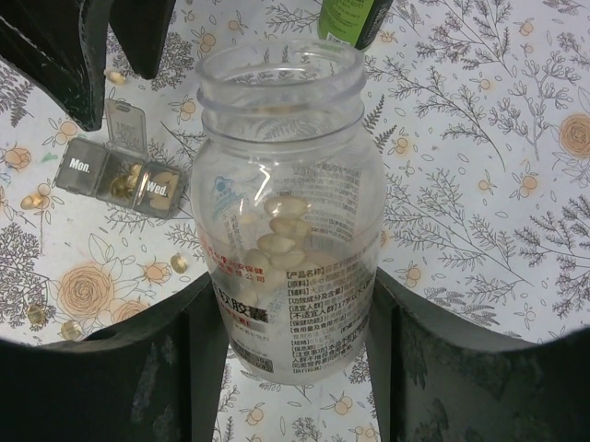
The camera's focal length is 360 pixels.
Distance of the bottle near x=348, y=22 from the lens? 26.0 centimeters
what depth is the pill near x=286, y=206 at 8.2 centimeters
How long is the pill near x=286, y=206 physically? 1.0 centimeters
